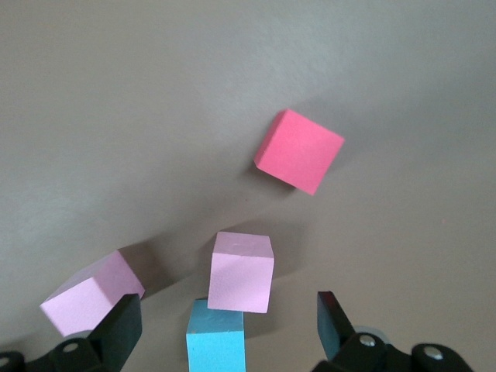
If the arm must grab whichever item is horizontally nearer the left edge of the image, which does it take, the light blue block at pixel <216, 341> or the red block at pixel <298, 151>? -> the light blue block
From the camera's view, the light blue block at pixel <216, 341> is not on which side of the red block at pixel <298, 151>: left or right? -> right
